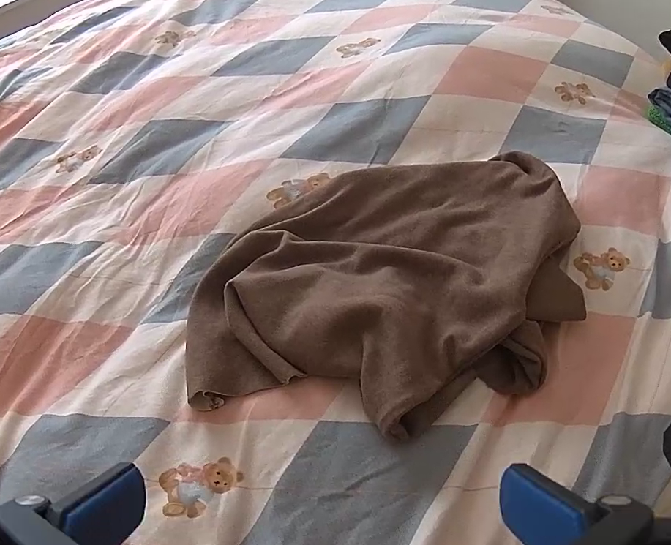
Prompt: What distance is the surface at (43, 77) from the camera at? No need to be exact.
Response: Roughly 0.89 meters.

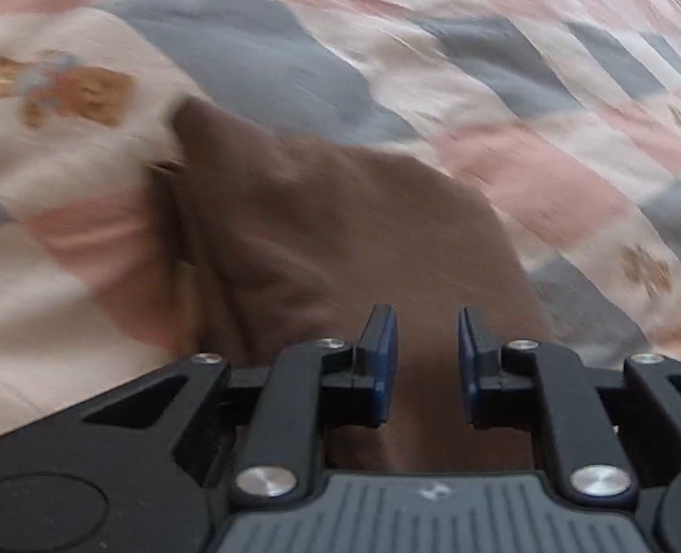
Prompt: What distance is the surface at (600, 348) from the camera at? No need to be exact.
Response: Roughly 0.40 meters.

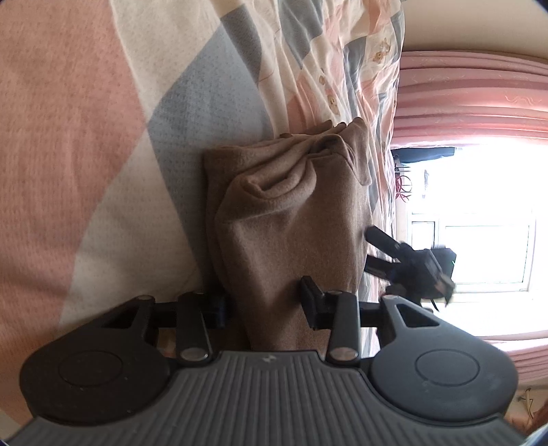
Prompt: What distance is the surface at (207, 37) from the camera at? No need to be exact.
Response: Roughly 0.10 meters.

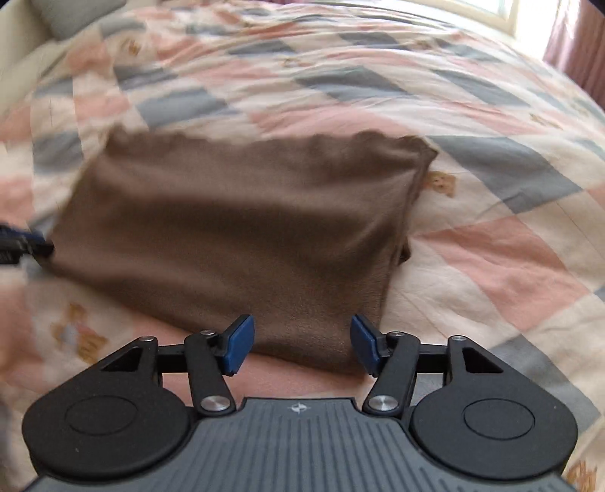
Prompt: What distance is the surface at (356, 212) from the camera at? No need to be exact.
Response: Roughly 0.22 meters.

